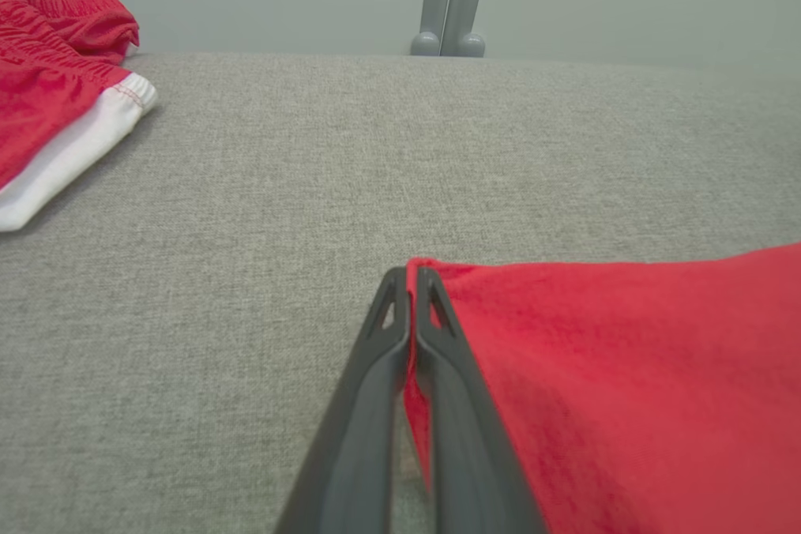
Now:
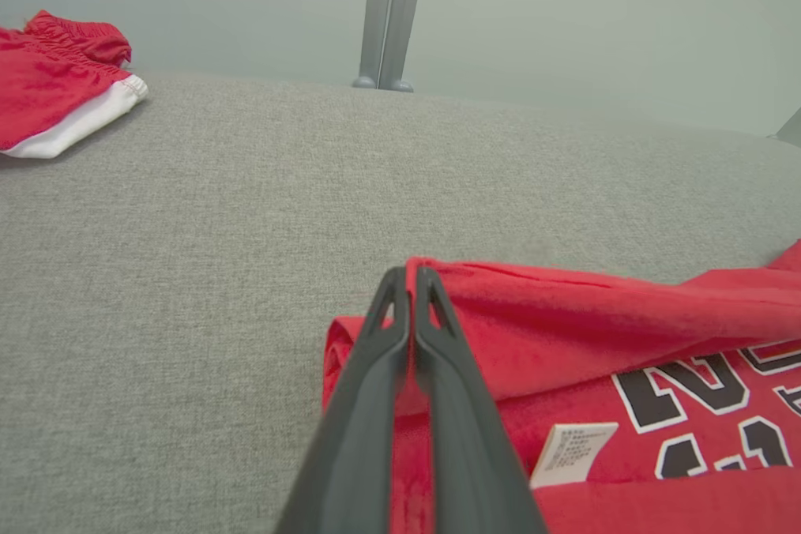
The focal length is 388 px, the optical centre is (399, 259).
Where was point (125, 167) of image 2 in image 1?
[126, 237]
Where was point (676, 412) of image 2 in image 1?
out of view
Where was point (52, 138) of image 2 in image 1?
[14, 199]
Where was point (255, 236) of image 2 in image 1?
[337, 368]
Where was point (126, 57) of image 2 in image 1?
[132, 39]
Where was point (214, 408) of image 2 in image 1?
out of view
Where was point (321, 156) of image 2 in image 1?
[418, 190]
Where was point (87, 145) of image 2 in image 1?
[71, 198]
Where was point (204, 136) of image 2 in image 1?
[242, 167]
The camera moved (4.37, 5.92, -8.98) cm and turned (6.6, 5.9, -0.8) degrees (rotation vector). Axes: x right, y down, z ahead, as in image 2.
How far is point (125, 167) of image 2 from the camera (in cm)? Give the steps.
In image 1: (126, 237)
Lens distortion: small
With the camera's turn undone = (126, 237) rotated by (-6.6, -5.9, 0.8) degrees = (62, 277)
Parallax in y = 277 - 167 = 110 px
Pixels from centre = 277 - 259 = 18 px
Depth = (focal length * move down - pixels from centre * move ahead) / parallax = (388 * 5.92 - 18 * (-8.98)) / 110 = (2296.96 - (-161.64)) / 110 = 2458.6 / 110 = 22.4 cm
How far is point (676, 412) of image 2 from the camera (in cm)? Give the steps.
In image 1: out of view, so can't triangulate
Depth ≈ 18.2 cm
